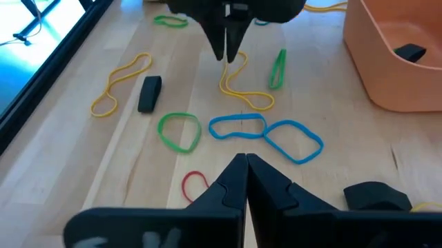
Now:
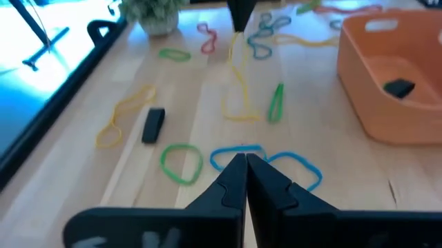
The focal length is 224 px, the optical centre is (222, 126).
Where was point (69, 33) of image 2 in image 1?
[60, 3]
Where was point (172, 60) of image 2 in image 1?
[168, 27]
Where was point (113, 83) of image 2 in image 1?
[107, 51]
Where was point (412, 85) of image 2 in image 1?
[423, 50]
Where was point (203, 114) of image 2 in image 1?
[201, 82]
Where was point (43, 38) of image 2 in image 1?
[32, 10]
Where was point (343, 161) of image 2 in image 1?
[345, 129]
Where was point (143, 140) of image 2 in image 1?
[139, 110]
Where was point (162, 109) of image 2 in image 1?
[158, 78]
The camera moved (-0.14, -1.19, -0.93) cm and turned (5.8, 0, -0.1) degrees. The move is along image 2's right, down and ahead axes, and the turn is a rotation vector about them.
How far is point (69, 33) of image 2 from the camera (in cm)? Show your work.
In image 1: (60, 3)
Lens distortion: small
Without the rotation = (60, 3) rotated by (-5.8, 0, 0.1) degrees = (68, 31)
Parallax in y = 31 - 33 = -2 px, too small to triangulate
Estimated depth ≈ 274.1 cm
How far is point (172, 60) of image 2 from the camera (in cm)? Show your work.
In image 1: (168, 27)
Lens distortion: small
Without the rotation = (168, 27) rotated by (-5.8, 0, 0.1) degrees = (170, 53)
Parallax in y = 53 - 60 = -7 px, too small to triangulate
Estimated depth ≈ 45.0 cm
